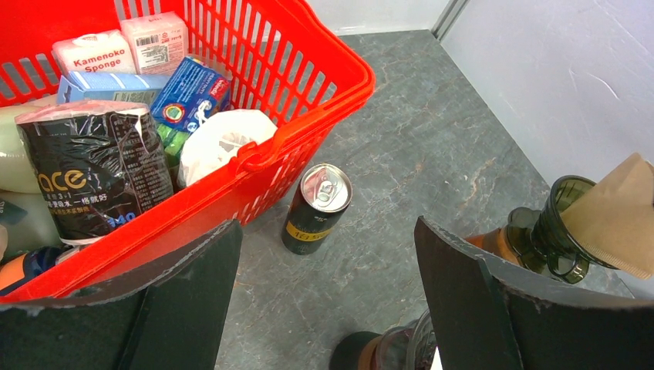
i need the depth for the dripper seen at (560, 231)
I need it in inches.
approximately 13.0 in
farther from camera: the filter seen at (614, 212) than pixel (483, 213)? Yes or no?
no
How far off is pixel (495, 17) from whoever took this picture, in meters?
approximately 0.722 m
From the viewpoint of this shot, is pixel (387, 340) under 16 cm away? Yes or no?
no
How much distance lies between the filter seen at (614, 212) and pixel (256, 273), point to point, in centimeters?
approximately 38.0 cm
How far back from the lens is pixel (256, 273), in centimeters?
approximately 42.0 cm
